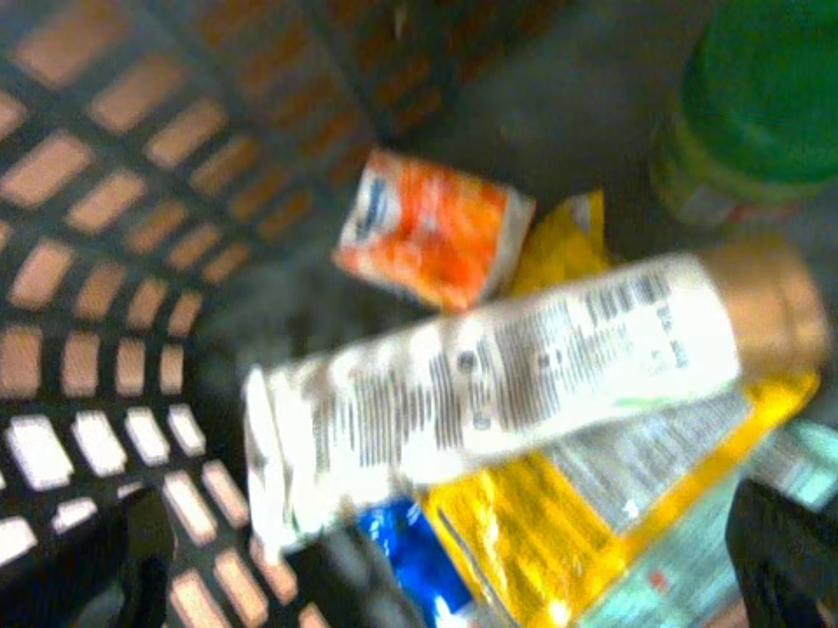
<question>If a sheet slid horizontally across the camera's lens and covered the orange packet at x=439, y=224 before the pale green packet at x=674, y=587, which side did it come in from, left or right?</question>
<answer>left</answer>
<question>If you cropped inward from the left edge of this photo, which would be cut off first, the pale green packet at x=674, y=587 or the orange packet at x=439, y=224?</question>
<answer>the orange packet</answer>
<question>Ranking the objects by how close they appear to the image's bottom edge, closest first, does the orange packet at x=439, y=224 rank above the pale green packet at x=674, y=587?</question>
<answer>no</answer>
